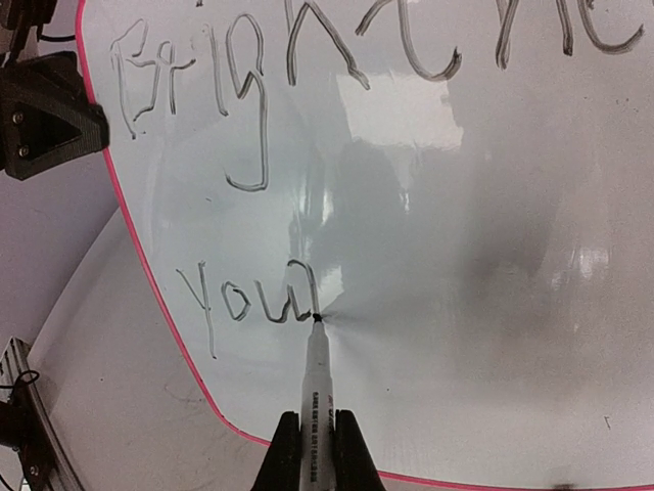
which of the slim white marker near [317, 385] and the surface at [411, 406] does the camera see from farther away
the surface at [411, 406]

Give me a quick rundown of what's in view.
A black gripper is holding a white marker with its tip against a glossy white board edged in pink. There's dark handwriting across the top and a second, shorter line lower on the left. Some black hardware sits along the left side of the frame.

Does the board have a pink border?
Yes, a pink strip runs along its edge.

farther from camera: the point near [246, 302] than the whiteboard near [492, 275]?
yep

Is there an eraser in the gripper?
No, the gripper is holding a marker.

